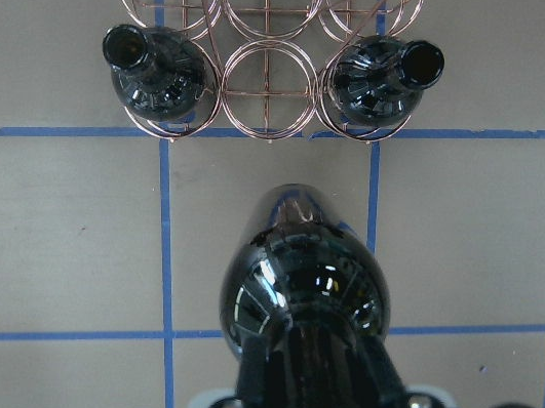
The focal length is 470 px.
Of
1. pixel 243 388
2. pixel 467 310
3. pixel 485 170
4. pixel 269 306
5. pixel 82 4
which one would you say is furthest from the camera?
pixel 467 310

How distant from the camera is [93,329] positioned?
0.569 meters

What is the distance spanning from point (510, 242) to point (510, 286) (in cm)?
5.6

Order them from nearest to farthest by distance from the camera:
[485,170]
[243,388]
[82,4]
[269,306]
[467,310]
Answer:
[243,388] → [269,306] → [82,4] → [485,170] → [467,310]

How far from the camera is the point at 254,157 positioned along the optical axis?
53.2 centimetres

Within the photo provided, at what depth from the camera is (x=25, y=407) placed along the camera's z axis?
0.587 metres

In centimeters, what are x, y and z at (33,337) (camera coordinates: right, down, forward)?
(-28.2, 15.8, 56.9)

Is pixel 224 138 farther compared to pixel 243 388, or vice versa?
pixel 224 138

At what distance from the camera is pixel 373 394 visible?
0.130 metres

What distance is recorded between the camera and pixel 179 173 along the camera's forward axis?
534 mm

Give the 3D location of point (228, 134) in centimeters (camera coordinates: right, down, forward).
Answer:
(-4.9, -7.7, 52.6)

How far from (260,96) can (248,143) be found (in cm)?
5.2

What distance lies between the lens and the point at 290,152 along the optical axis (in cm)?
53.2

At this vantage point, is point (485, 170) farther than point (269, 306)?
Yes

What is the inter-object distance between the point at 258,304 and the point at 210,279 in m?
0.390

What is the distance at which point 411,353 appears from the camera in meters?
0.589

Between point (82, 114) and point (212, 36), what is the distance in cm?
16.6

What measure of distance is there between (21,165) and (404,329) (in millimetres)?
485

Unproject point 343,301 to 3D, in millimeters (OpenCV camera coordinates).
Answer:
(26, 36, 174)

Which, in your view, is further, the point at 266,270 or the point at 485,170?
the point at 485,170

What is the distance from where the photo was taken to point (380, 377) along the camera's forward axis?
0.130 m

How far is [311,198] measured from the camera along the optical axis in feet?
0.966

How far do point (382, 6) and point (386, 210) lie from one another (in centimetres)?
22.6
